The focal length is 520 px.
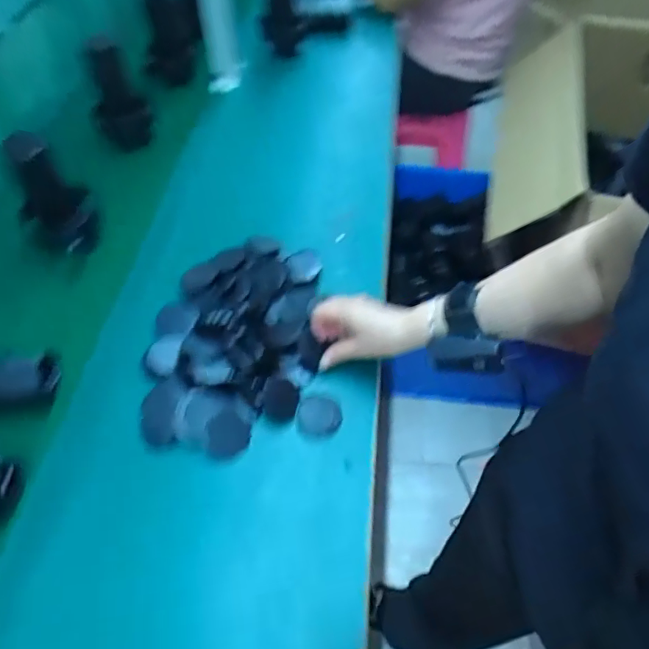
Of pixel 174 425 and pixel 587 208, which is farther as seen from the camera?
pixel 587 208

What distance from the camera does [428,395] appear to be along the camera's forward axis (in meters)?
1.42

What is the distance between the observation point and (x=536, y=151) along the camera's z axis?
119.4cm

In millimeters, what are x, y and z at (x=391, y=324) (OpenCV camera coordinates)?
(74, 0, 576)

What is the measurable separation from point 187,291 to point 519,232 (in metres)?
0.56

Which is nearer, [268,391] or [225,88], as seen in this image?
[268,391]

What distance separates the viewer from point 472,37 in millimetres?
1387

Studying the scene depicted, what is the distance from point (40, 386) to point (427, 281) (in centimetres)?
95.3

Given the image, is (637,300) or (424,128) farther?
(424,128)

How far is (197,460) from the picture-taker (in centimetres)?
58.0

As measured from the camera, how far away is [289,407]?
59.7 centimetres

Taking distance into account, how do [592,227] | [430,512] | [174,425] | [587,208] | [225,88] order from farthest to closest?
1. [430,512]
2. [225,88]
3. [587,208]
4. [174,425]
5. [592,227]

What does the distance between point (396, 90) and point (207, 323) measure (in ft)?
3.73

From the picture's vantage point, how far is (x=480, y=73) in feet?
4.77

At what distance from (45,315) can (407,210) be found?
1.19 meters

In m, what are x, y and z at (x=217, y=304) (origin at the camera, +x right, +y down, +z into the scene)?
(-0.131, -0.025, 0.646)

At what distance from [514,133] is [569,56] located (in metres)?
0.24

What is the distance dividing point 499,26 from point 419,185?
0.50m

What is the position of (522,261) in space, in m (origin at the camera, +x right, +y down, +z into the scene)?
(0.189, -0.060, 0.495)

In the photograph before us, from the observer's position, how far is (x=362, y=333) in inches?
22.76

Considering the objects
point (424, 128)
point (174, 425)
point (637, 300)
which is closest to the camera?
point (637, 300)

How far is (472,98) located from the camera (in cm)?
148.4

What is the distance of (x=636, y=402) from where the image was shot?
0.779 ft
